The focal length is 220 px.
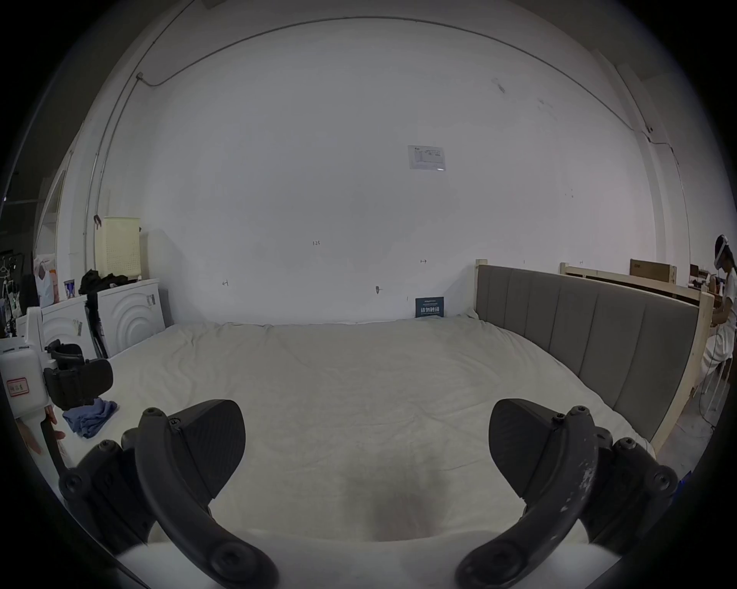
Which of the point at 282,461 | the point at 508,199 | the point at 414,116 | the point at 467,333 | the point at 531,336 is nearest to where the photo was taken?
the point at 282,461

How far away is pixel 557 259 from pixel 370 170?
4.888ft

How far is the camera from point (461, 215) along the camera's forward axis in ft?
3.865

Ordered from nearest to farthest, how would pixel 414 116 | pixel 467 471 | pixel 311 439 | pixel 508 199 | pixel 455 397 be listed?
1. pixel 467 471
2. pixel 311 439
3. pixel 455 397
4. pixel 414 116
5. pixel 508 199

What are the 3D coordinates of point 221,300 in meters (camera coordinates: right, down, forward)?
(-0.978, 0.037, 1.235)

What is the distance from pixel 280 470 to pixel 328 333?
76.0 centimetres

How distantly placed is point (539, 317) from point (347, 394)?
698mm

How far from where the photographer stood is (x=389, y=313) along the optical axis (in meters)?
1.271

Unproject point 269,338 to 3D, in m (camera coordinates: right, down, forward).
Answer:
(-0.477, 0.210, 0.969)

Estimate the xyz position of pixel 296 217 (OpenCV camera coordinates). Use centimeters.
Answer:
(-41.7, -44.6, 116.5)

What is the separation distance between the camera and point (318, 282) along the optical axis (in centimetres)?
123.1

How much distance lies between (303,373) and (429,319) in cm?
75.3

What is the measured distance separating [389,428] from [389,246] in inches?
38.21

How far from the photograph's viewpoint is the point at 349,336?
988mm

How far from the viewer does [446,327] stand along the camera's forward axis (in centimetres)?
102.1

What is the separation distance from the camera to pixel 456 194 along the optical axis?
45.44 inches

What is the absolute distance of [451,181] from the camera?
113.9cm

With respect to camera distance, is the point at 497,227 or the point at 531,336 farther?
the point at 497,227

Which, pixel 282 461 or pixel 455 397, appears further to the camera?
pixel 455 397

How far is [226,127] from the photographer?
1.012 metres

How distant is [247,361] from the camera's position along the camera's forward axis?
2.366ft

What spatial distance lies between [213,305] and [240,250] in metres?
0.435
